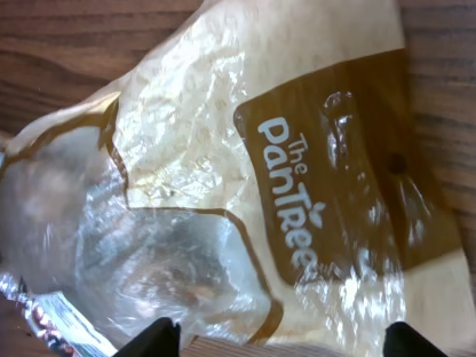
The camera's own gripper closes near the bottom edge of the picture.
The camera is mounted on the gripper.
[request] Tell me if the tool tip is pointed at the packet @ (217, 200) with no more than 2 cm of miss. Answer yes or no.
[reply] no
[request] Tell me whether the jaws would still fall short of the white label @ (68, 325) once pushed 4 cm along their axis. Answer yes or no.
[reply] yes
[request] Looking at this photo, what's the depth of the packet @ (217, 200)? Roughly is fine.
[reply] Roughly 13 cm from the viewpoint.
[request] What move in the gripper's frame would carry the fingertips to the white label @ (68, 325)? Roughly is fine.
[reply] It's 10 cm left, 4 cm down and 5 cm forward in the gripper's frame.
